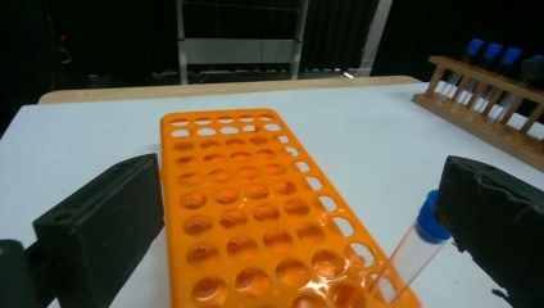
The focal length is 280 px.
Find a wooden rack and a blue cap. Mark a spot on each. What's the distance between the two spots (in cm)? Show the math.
Wooden rack: pixel (511, 137), depth ≈ 41.2 cm
Blue cap: pixel (435, 234), depth ≈ 11.4 cm
Difference in the image plane ≈ 29.5 cm
Depth difference = 41.2 − 11.4 = 29.8 cm
Straight-line distance = √(difference in the image plane² + depth difference²) = √(29.5² + 29.8²) = 41.9 cm
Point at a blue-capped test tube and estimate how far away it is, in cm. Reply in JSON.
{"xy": [476, 42], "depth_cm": 42.7}
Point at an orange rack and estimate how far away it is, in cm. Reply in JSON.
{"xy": [272, 247], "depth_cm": 16.8}
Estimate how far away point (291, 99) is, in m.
0.472
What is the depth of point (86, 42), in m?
1.690
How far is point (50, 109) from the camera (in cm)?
35.7
